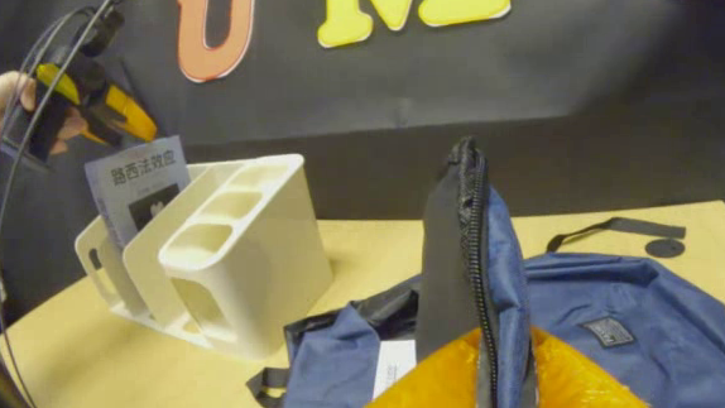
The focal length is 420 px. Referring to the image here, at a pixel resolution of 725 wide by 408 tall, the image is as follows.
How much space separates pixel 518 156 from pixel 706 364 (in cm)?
46.9

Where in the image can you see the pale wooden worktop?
[130,401]

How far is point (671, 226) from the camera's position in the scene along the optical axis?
0.481 meters

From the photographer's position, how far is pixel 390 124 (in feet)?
2.306

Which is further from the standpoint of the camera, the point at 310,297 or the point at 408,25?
the point at 408,25

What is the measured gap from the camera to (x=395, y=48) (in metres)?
0.667

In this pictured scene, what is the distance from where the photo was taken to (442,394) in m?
0.099

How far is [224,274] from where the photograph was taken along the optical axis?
15.24 inches

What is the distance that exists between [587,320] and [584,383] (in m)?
0.272

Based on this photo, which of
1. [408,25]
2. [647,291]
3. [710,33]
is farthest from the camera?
[408,25]

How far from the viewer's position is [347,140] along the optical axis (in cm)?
75.5

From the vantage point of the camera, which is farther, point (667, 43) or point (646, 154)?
point (646, 154)

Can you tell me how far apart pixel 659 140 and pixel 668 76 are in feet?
0.382

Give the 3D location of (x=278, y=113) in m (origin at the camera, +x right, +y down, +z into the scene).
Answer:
(-0.181, -0.204, 0.829)

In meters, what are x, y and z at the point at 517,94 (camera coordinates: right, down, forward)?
(0.230, -0.194, 0.583)

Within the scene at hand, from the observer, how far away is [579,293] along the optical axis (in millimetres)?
353

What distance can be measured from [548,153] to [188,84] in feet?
2.802

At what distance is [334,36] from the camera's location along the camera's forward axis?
2.375 ft

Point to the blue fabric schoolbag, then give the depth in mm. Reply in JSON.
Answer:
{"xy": [673, 351], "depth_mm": 241}
